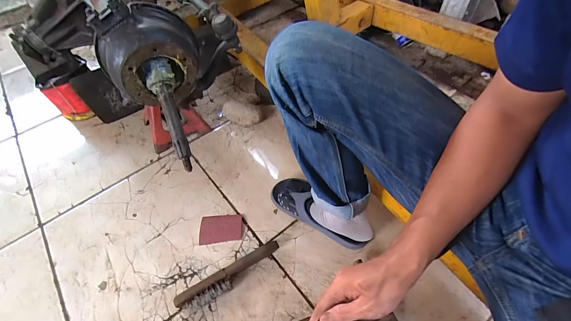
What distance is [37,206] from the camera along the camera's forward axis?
2.410 ft

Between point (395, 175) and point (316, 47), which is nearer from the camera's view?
point (316, 47)

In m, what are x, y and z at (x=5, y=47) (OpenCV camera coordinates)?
(-1.129, -0.453, 1.140)

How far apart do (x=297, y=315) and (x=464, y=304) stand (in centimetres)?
33.6

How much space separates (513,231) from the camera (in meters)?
0.325

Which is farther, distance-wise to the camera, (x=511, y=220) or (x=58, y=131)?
(x=58, y=131)

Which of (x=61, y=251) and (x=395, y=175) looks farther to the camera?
(x=61, y=251)

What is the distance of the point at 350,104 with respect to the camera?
0.353 metres

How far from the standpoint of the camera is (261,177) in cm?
77.7

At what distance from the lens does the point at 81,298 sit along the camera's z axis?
23.65 inches

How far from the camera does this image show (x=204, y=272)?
628 millimetres

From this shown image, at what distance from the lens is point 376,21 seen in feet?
3.198

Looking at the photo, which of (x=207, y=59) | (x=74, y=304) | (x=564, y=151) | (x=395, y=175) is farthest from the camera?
(x=207, y=59)

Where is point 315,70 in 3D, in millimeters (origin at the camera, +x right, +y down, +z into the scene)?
(36, -108, 341)

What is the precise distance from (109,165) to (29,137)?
0.347 m

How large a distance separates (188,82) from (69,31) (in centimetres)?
41.7

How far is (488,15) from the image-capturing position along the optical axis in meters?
1.031

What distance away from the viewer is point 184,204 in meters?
0.725

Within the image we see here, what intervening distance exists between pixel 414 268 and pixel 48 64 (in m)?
1.005

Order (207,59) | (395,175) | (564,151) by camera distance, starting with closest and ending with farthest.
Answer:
(564,151), (395,175), (207,59)

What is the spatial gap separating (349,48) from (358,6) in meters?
0.729

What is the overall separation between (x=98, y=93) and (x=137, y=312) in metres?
0.623

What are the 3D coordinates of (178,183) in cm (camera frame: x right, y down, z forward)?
(-28.9, 6.3, 76.3)
